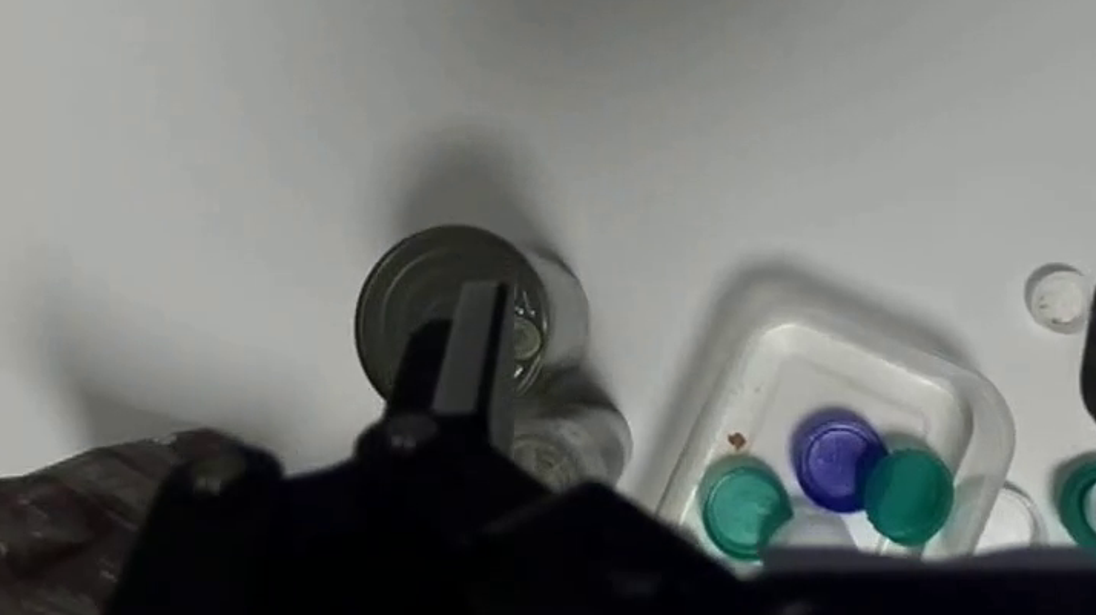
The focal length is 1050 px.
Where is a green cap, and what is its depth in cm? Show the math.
Position in the image: (909, 486)
Endpoints: (882, 535), (935, 456)
Apparent span = sqrt((935 - 882)^2 + (535 - 456)^2) = 95 px
Physical span ≈ 4.1 cm
Distance from the camera = focal length * physical span / apparent span = 1050 * 4.1 / 95 = 45.3 cm
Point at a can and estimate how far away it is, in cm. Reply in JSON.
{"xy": [452, 256], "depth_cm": 39.0}
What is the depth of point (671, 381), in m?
0.481
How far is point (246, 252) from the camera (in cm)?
51.8
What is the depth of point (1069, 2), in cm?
47.7
